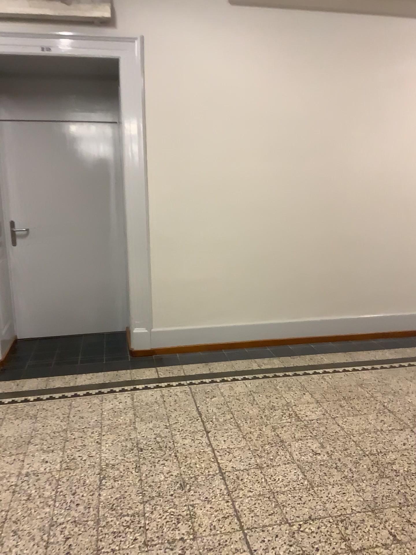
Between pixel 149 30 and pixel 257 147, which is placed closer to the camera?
pixel 149 30

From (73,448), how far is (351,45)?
12.0 feet

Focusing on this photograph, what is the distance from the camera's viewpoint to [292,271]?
411cm

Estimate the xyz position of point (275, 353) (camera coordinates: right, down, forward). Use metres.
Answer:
(0.58, 0.70, 3.92)

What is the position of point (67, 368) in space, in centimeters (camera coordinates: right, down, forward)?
(-109, 76, 360)

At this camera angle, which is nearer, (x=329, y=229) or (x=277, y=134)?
(x=277, y=134)

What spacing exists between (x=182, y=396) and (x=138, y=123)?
2082mm

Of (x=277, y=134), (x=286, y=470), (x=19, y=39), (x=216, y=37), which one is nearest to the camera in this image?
(x=286, y=470)

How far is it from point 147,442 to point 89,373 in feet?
3.57

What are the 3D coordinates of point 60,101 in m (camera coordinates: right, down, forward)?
(-1.28, -1.48, 4.01)

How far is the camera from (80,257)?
434 cm

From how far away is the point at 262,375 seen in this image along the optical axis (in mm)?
3492

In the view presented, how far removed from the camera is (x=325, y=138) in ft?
12.9

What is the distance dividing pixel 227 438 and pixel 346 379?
3.98ft

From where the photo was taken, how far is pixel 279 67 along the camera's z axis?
3727mm

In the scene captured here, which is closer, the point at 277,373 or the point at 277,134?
the point at 277,373

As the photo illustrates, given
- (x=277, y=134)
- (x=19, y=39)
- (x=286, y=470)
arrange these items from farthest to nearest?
(x=277, y=134)
(x=19, y=39)
(x=286, y=470)

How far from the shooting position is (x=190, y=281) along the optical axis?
3.93 metres

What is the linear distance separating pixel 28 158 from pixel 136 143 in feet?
3.66

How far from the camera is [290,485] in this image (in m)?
2.23

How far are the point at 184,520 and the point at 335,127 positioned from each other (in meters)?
3.23

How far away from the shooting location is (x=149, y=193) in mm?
3705

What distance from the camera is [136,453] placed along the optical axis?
8.20 feet
